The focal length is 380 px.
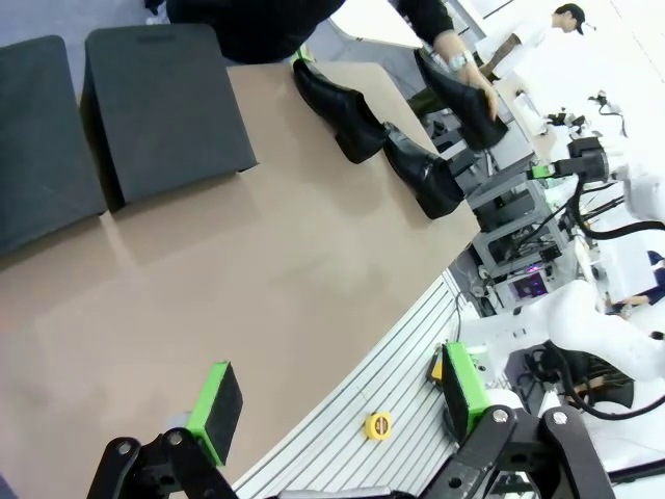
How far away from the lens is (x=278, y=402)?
500 mm

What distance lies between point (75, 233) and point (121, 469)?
419 millimetres

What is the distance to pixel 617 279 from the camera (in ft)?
7.003

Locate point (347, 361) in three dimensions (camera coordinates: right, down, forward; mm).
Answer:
(23, 171, 600)

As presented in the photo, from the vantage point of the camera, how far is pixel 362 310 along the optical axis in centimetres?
65.9

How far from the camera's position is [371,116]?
0.753 meters

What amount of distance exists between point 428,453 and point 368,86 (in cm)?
96.3

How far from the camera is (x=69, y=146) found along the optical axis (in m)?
0.342

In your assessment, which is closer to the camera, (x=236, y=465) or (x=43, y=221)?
(x=43, y=221)

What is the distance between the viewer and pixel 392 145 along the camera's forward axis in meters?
0.872

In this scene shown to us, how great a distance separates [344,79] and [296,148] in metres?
0.330

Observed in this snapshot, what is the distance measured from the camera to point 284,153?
67.1cm

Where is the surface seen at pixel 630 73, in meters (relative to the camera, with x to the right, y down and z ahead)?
(2.908, -1.790, 2.549)

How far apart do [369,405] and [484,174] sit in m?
3.340

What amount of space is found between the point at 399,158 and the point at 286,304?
48.3cm

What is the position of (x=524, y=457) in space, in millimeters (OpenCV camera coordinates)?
(57, 60, 91)

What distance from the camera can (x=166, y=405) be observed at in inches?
15.88

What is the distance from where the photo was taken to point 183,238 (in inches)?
19.48

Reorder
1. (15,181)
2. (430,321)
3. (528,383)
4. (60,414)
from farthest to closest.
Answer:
(528,383) → (430,321) → (60,414) → (15,181)

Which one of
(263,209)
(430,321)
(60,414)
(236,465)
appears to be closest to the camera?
(60,414)

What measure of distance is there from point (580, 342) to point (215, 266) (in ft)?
2.560

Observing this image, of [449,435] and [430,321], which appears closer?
[449,435]

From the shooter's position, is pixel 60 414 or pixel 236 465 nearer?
pixel 60 414
